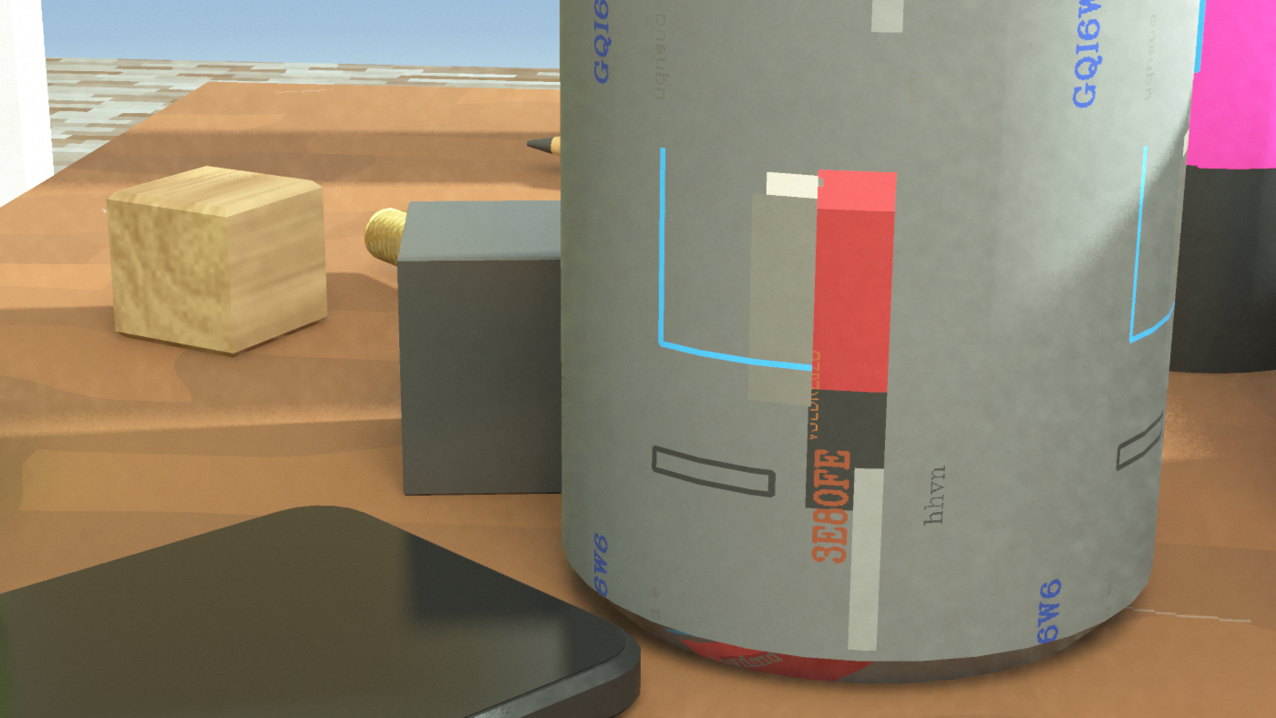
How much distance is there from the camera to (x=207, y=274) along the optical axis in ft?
1.362

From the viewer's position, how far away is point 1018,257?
263mm

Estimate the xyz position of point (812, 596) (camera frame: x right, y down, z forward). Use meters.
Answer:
(0.022, 0.030, 0.274)

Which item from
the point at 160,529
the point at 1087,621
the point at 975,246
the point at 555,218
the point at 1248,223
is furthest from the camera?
the point at 1248,223

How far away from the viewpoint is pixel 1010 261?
10.33 inches

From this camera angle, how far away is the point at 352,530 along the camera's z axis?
31.2 centimetres

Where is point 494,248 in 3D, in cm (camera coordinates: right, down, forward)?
(-2.3, -1.8, 34.2)

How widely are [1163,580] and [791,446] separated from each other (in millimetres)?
78

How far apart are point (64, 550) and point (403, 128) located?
1.076 ft

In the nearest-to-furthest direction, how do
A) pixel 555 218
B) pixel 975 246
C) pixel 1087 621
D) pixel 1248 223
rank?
pixel 975 246 → pixel 1087 621 → pixel 555 218 → pixel 1248 223

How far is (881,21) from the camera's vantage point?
0.252 metres

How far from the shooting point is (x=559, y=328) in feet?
1.118

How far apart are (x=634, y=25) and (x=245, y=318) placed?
0.568 feet

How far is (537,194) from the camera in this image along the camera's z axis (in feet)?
1.826

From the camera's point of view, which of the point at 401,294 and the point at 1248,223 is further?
the point at 1248,223

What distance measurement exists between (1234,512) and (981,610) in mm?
85

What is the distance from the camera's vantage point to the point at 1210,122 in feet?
1.310

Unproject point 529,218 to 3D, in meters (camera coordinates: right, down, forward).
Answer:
(-0.018, -0.024, 0.362)

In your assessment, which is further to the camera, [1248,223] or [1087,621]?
[1248,223]

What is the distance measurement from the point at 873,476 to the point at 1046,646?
0.122 ft

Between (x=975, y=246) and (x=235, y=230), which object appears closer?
(x=975, y=246)

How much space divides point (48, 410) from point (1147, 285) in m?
0.205

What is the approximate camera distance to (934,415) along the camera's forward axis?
0.266 meters
